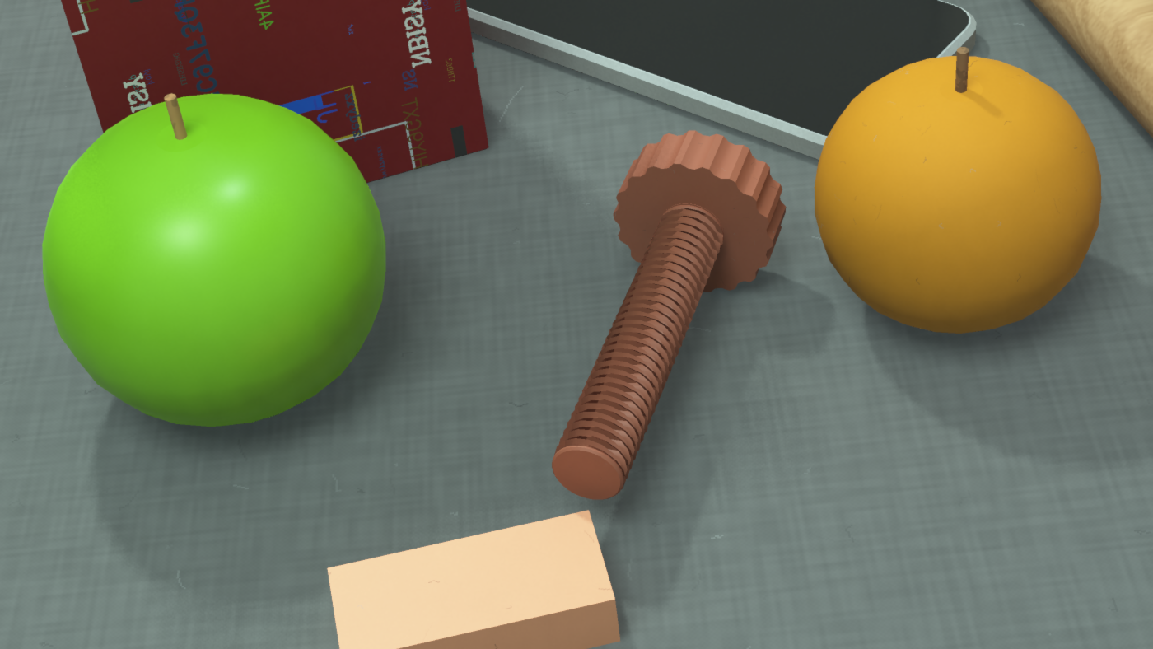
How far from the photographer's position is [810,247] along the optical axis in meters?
0.474

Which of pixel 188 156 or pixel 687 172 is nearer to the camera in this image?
pixel 188 156

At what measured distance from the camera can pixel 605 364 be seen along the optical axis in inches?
16.33

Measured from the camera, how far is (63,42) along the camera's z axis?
22.55 inches

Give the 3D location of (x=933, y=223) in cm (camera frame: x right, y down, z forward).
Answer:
(7.5, -2.1, 41.0)

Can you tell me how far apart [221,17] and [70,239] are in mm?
80

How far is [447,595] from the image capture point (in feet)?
1.270

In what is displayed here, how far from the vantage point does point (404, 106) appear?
49.7 centimetres

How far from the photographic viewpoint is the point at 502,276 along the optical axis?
47.7cm

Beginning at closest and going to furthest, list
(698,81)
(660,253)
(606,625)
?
(606,625), (660,253), (698,81)

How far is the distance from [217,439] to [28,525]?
0.045m

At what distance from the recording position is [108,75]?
464 millimetres

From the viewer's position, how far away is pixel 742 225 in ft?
1.469

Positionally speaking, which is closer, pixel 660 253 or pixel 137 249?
pixel 137 249

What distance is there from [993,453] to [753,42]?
15.4 cm

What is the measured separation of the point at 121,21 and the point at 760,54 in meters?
0.168

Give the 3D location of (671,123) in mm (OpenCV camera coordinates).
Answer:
(25, -53, 516)
